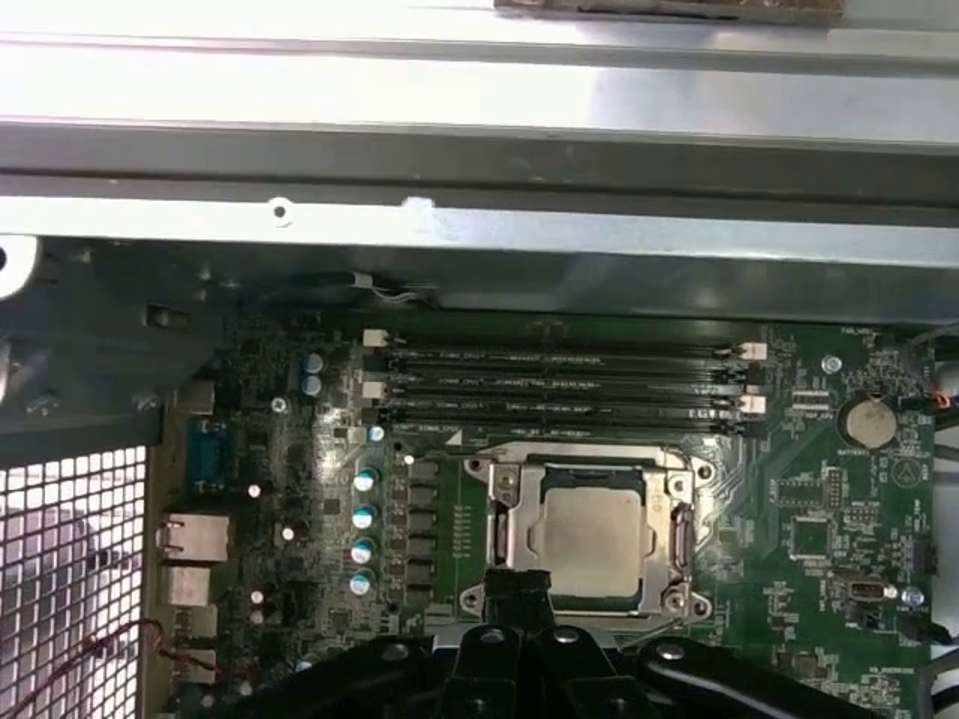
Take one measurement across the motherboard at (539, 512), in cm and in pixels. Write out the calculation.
True size ~ 30.3 cm
Edge pixels: (171, 511), (931, 514)
Size in the image = sqrt((931 - 171)**2 + (514 - 511)**2) = 760 px
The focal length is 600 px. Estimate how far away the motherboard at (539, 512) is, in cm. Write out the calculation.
Distance = focal length * true size / size in the image = 600 * 30.3 / 760 = 23.9 cm
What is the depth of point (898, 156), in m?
0.097
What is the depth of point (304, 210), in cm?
9.8
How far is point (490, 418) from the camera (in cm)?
24.4
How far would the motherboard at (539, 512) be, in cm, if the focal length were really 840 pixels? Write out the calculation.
Distance = focal length * true size / size in the image = 840 * 30.3 / 760 = 33.5 cm
